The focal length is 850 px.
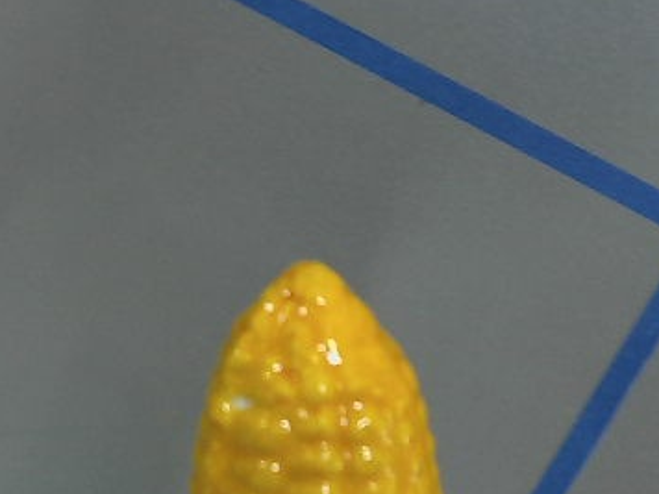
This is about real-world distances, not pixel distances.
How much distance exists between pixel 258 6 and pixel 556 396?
0.549ft

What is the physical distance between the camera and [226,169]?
0.29 m

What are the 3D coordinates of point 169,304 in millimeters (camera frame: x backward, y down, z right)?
(-298, 20, -56)

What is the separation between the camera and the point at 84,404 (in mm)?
302

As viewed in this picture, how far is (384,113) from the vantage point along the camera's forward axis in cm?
29.1

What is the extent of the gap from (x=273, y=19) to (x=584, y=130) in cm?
10.9

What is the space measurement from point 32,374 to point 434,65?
0.584 feet

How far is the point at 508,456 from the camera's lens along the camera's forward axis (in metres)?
0.31

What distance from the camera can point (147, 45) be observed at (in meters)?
0.29

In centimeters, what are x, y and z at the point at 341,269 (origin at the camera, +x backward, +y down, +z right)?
(-29.7, 0.8, 0.4)

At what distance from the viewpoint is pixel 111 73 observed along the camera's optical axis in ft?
0.94

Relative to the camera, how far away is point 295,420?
16.4 cm

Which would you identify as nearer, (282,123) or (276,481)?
(276,481)

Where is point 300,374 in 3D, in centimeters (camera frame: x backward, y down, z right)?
(-16.6, 2.5, -0.6)

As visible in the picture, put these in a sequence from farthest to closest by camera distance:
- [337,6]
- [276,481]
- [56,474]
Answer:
[56,474], [337,6], [276,481]

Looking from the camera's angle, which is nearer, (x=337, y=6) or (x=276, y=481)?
(x=276, y=481)

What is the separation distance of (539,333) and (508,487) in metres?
0.06

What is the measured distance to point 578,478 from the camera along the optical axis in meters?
0.31

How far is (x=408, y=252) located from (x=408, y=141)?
0.04 m

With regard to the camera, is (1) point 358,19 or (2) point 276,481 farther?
(1) point 358,19

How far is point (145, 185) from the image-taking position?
11.51 inches

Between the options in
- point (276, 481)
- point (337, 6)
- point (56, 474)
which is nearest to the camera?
point (276, 481)

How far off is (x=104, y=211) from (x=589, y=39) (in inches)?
6.78
